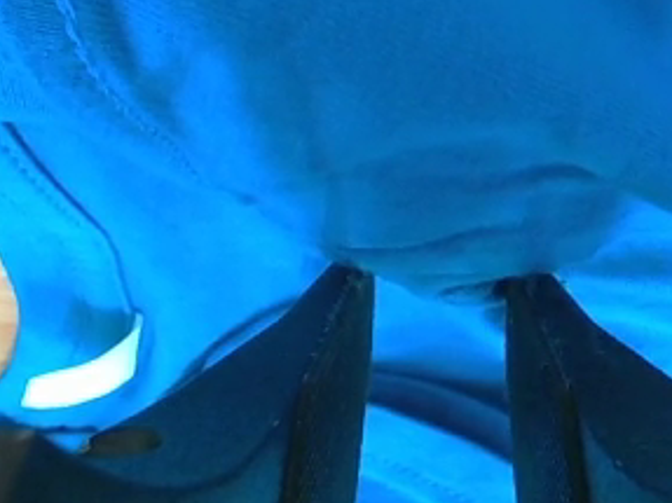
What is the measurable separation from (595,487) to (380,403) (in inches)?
4.17

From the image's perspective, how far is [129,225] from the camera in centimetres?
15.7

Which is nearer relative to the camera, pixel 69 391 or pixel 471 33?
pixel 471 33

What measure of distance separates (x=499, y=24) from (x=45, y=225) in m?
0.093

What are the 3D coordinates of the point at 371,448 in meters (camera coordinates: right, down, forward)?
(0.007, 0.037, 0.177)

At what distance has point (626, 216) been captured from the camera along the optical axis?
123 millimetres

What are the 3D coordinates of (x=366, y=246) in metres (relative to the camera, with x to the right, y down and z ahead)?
(0.005, -0.001, 0.131)

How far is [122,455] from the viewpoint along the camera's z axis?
2.81 inches

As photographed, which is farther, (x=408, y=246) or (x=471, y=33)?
(x=408, y=246)

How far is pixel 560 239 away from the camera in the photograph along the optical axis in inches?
5.01

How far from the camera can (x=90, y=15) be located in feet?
0.319

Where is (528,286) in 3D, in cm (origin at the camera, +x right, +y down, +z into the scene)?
(2.6, 0.5, 12.5)

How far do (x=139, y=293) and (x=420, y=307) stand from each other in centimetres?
5.6

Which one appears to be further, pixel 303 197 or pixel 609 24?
pixel 303 197

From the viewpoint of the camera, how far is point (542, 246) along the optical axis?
0.421 ft

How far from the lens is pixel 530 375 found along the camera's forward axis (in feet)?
0.343

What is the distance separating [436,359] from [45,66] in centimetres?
9.1

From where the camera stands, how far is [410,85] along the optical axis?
10.2cm

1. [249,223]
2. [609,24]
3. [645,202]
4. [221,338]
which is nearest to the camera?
[609,24]

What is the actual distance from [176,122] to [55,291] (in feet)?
0.270

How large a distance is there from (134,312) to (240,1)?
0.332 feet

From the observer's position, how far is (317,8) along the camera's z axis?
0.313ft

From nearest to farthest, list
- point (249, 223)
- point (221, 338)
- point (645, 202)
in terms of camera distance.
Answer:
point (645, 202)
point (249, 223)
point (221, 338)
